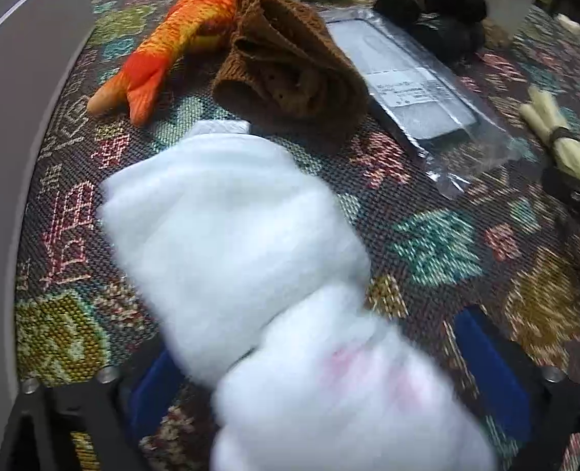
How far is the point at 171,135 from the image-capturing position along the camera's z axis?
0.602 ft

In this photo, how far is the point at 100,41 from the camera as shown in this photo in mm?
255

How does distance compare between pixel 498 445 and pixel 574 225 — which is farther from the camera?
pixel 574 225

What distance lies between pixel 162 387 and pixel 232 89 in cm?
15.0

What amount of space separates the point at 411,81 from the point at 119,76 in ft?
0.694

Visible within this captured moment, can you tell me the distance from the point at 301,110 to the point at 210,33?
103 millimetres

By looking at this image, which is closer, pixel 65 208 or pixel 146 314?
pixel 146 314

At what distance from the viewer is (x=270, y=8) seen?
120 millimetres

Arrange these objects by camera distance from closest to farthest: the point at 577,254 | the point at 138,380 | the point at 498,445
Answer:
the point at 138,380 < the point at 498,445 < the point at 577,254

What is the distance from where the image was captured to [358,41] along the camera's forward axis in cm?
22.7

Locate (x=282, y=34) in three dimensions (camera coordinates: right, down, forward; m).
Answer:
(-0.006, -0.097, 0.131)

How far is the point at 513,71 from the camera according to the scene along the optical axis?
25.5 cm

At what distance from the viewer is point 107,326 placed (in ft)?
0.422

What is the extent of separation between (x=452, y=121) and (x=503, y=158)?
0.047 meters

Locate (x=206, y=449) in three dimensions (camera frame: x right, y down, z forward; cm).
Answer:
(-3.7, 8.8, 10.6)

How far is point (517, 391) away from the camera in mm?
60

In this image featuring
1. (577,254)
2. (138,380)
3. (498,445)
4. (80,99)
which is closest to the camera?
(138,380)

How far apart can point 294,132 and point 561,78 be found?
0.410 m

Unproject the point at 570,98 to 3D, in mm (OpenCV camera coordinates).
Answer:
(344, -169, 248)

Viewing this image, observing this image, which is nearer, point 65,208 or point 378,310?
point 378,310

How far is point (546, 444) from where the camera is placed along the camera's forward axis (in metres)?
0.037

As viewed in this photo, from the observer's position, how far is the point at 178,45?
0.179 metres

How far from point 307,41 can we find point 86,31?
0.309m
